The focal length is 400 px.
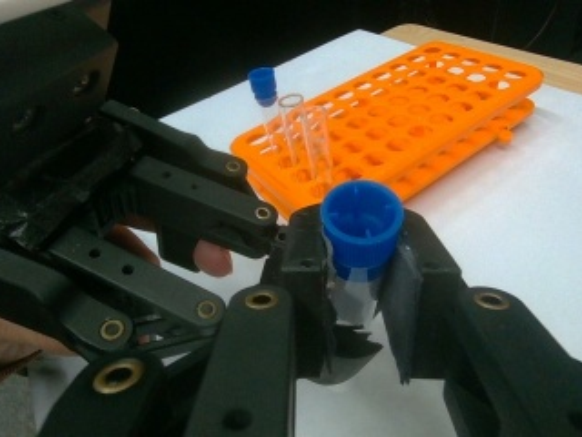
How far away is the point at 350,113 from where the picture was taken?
1.048ft

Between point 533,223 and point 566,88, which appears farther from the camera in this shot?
point 566,88

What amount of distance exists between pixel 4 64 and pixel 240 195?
0.071 metres

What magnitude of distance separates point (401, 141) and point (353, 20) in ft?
4.372

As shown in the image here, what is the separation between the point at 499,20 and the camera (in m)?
1.305

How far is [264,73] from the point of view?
0.241 metres

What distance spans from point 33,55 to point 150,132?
0.133ft

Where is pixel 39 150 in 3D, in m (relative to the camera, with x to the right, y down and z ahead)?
(-0.077, -0.021, 0.125)

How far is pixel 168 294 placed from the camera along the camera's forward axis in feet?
0.363

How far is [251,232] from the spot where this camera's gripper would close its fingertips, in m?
0.035

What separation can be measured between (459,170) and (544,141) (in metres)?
0.081

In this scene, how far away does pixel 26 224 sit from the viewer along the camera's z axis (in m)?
0.113

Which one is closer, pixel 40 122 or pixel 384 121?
pixel 40 122

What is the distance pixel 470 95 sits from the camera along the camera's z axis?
30.8 cm

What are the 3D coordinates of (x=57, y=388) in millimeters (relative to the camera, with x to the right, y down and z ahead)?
(-143, 105, 250)

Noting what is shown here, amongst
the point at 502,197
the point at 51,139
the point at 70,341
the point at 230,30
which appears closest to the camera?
the point at 70,341

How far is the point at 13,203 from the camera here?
116 millimetres

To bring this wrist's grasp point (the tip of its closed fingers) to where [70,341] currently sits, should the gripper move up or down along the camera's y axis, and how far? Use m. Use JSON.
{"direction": "down", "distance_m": 0.025}

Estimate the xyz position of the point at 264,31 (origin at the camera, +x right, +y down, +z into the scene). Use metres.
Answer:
(-0.071, -0.511, 1.084)

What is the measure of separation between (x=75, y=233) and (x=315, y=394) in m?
0.151

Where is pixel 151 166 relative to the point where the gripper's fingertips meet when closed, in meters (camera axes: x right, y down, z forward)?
(-0.062, -0.024, 0.025)

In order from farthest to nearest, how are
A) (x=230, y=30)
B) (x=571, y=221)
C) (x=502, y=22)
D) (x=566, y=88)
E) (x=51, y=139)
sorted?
(x=502, y=22) → (x=230, y=30) → (x=566, y=88) → (x=571, y=221) → (x=51, y=139)

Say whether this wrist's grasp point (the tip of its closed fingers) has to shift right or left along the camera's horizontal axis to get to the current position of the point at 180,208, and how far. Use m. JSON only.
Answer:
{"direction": "left", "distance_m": 0.053}

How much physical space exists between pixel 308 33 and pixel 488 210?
3.666 ft

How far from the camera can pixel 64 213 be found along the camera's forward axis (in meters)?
0.121

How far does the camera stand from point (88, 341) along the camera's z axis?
100mm

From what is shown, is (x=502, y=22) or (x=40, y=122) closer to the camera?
(x=40, y=122)
